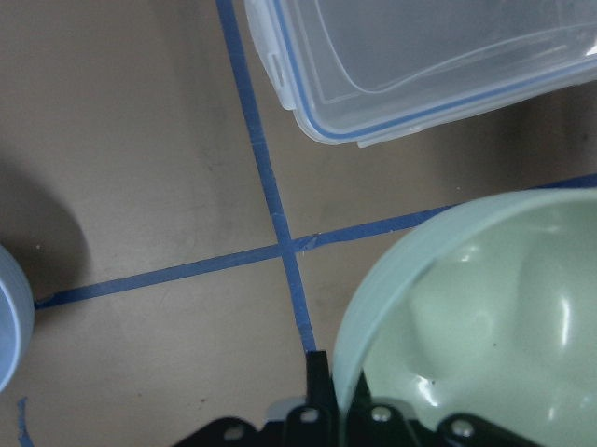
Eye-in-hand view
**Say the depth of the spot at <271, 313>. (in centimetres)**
32.6 cm

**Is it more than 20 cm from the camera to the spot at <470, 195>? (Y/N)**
Y

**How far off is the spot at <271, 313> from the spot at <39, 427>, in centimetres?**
21.4 cm

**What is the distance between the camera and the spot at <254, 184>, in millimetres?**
299 mm

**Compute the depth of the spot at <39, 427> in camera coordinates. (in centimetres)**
34.7 cm

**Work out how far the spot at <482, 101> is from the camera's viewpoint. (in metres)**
0.213 m

